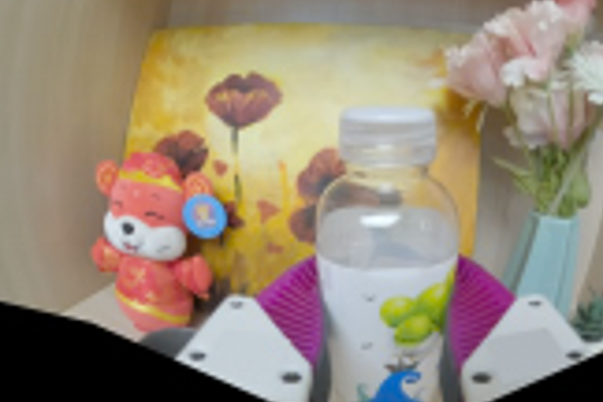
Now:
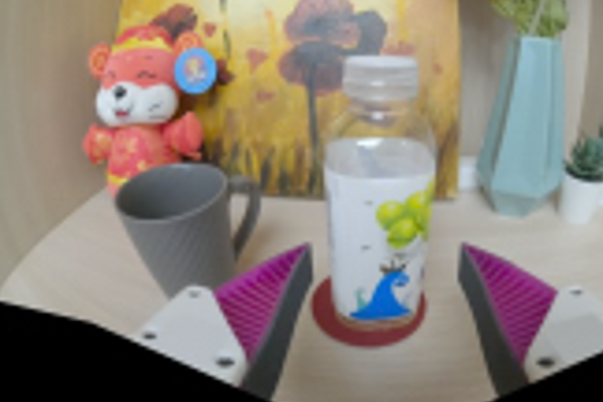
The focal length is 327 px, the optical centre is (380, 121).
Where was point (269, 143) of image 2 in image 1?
hidden
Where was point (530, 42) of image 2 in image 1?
[548, 222]
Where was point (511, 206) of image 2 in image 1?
hidden
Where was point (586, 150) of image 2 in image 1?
[590, 310]
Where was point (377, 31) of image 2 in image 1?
hidden
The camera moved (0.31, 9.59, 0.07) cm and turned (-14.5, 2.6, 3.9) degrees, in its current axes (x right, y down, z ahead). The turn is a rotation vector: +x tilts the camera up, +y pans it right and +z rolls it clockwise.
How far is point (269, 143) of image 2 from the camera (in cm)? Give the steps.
In image 1: hidden, so can't triangulate
Estimated depth ≈ 36.9 cm
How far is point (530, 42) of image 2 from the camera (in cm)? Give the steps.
In image 1: (548, 222)
Lens distortion: too large to triangulate
Estimated depth ≈ 29.9 cm
